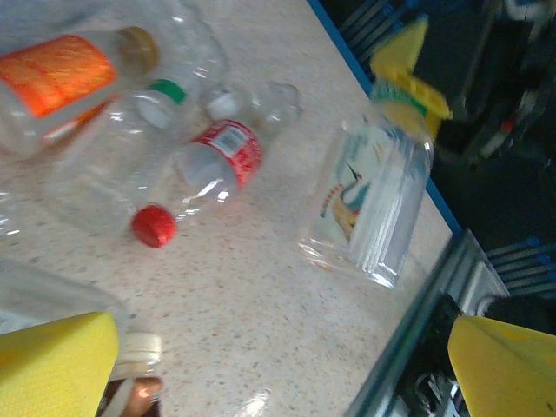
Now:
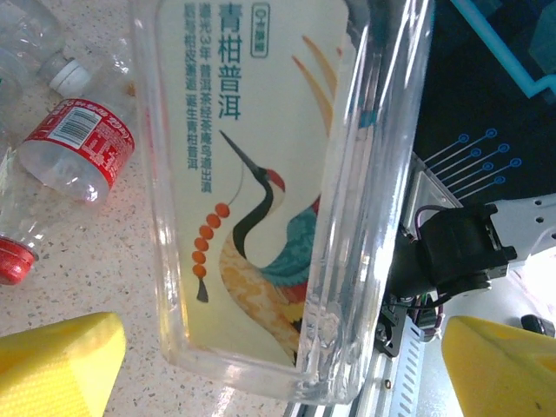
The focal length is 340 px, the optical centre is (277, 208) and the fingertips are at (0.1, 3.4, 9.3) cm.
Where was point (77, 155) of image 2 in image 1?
[226, 162]
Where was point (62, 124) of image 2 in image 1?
[221, 136]
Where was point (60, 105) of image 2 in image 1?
[220, 123]
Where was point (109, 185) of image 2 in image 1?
[237, 192]
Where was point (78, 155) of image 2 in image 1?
[227, 162]
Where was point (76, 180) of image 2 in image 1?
[217, 181]
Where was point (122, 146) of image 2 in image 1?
[254, 164]
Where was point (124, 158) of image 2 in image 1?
[252, 175]
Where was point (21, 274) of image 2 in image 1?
[163, 241]
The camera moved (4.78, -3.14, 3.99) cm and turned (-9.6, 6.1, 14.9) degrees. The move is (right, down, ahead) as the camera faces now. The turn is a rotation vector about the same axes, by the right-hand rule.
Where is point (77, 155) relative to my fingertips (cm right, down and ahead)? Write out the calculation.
Same point in image 1: (226, 162)
Lens distortion: small
Without the rotation = (226, 162) rotated by (9.6, -6.1, -14.9) degrees = (168, 122)
Shift in x = 168 − 77 = 91 px
Pixels from centre = 168 − 277 = -109 px
Depth = (focal length × move right − pixels from centre × move ahead) ÷ shift = (340 × 4.78 − (-109) × 3.99) ÷ 91 = (1625.2 − (-434.91)) ÷ 91 = 2060.11 ÷ 91 = 22.6 cm
Right of the camera ≈ -13.5 cm
Down from the camera ≈ -3.5 cm
Offset = (right, down, depth) − fingertips = (-13.5, -3.5, 22.6) − (0.1, 3.4, 9.3) = (-13.6, -6.9, 13.3) cm
Between the fingers? no
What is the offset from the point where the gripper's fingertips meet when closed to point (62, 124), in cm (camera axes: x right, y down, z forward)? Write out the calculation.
Same point in image 1: (221, 136)
Lens distortion: small
Without the rotation = (221, 136) rotated by (9.6, -6.1, -14.9) degrees = (154, 95)
Shift in x = 154 − 62 = 92 px
Pixels from centre = 154 − 277 = -123 px
Depth = (focal length × move right − pixels from centre × move ahead) ÷ shift = (340 × 4.78 − (-123) × 3.99) ÷ 92 = (1625.2 − (-490.77)) ÷ 92 = 2115.97 ÷ 92 = 23.0 cm
Right of the camera ≈ -14.8 cm
Down from the camera ≈ -5.7 cm
Offset = (right, down, depth) − fingertips = (-14.8, -5.7, 23.0) − (0.1, 3.4, 9.3) = (-14.9, -9.1, 13.7) cm
Between the fingers? no
